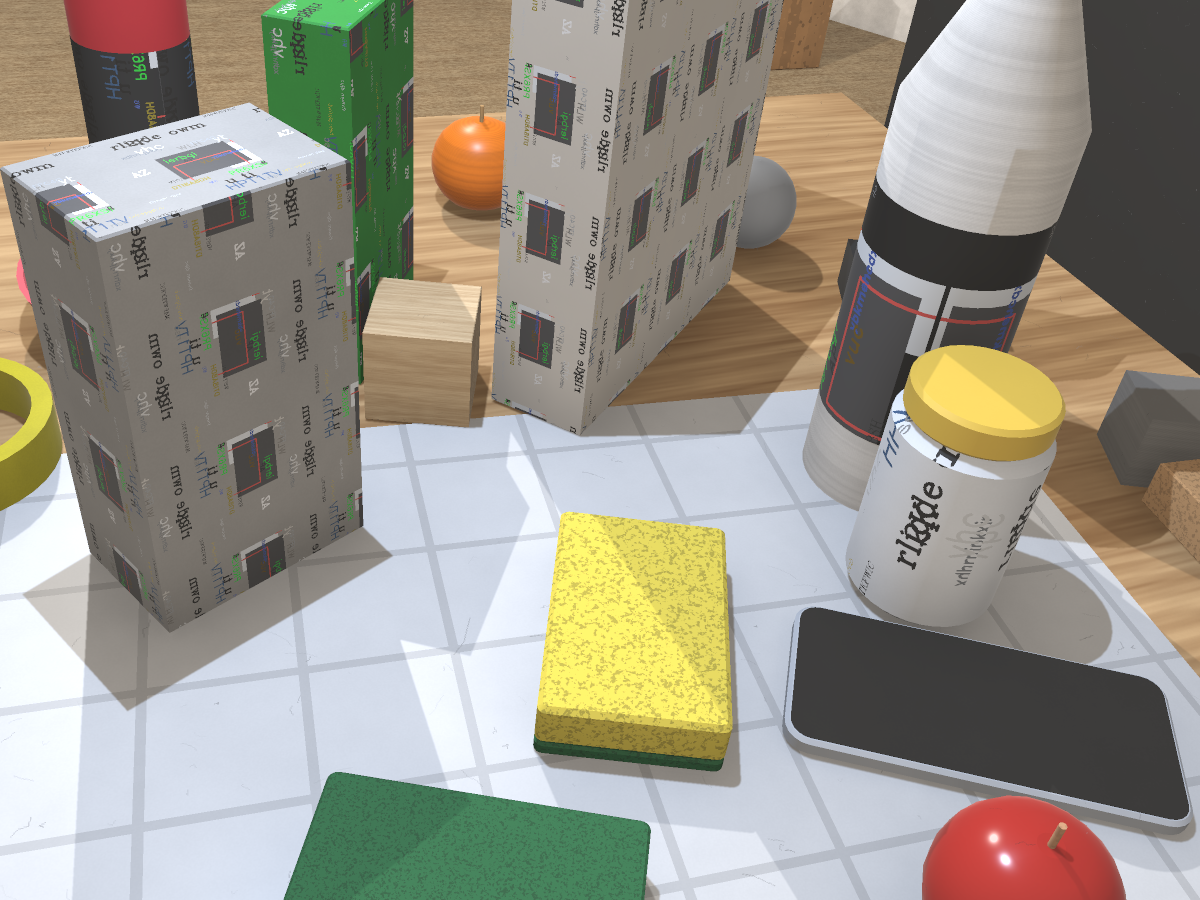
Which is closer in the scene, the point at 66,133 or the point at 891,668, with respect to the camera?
the point at 891,668

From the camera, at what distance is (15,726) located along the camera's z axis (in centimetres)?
41.7

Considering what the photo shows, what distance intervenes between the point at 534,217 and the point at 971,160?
18.6 centimetres

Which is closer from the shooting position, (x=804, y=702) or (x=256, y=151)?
(x=256, y=151)

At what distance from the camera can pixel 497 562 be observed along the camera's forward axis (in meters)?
0.51

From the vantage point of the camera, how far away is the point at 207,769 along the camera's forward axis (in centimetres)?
41.1

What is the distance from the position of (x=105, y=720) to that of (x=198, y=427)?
111 mm

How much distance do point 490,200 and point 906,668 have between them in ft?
1.32

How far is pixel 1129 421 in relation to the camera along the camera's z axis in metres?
0.59

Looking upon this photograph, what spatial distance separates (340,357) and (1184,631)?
0.38 meters

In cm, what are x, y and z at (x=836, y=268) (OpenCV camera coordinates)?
(14.8, -11.4, 74.0)

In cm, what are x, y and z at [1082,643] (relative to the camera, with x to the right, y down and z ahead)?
(20.5, 8.2, 50.2)

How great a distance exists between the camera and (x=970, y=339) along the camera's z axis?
0.49 meters

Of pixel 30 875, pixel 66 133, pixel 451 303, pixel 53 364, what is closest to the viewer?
pixel 30 875

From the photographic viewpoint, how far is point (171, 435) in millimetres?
408

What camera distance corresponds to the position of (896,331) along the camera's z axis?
0.50 m

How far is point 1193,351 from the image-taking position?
758 mm

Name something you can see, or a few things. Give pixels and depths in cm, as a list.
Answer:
- sponge [637, 644]: 44.2 cm
- block [421, 352]: 54.8 cm
